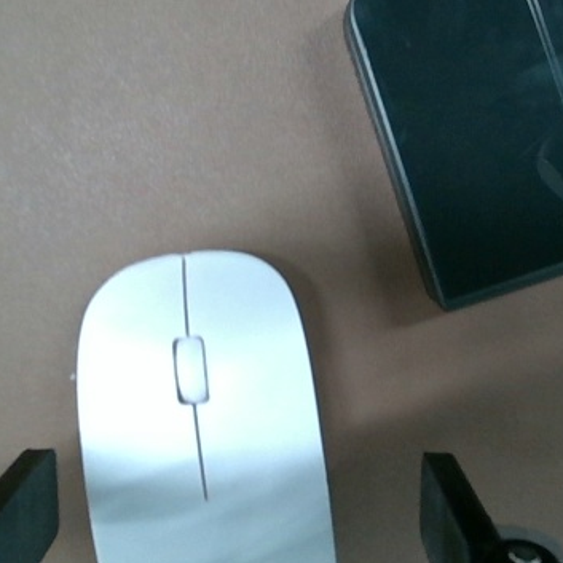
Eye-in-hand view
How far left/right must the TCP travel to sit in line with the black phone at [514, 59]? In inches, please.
right: 2.6

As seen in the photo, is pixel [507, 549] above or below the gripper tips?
below

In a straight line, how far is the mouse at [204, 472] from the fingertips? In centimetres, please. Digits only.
2.2

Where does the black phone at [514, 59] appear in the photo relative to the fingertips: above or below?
above

